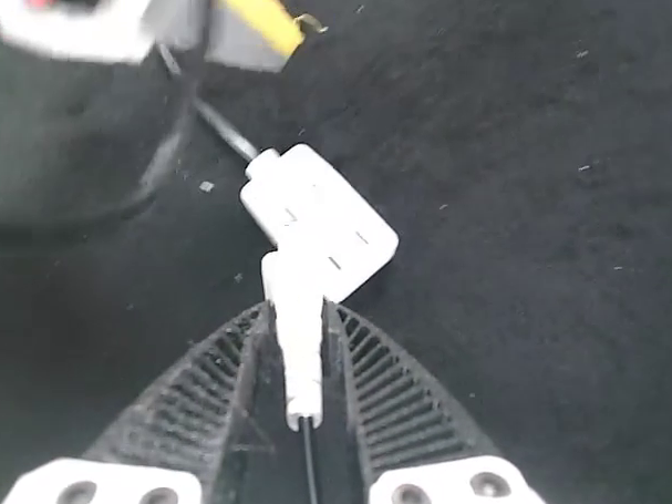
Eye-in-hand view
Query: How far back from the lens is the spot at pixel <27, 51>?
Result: 18.7 cm
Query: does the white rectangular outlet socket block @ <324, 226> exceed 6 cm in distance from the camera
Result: Yes
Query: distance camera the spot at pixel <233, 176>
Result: 18.2 cm
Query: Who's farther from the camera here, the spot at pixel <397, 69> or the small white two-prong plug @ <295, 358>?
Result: The spot at pixel <397, 69>
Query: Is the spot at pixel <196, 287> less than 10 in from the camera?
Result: Yes
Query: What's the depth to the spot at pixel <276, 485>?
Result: 16.7 cm
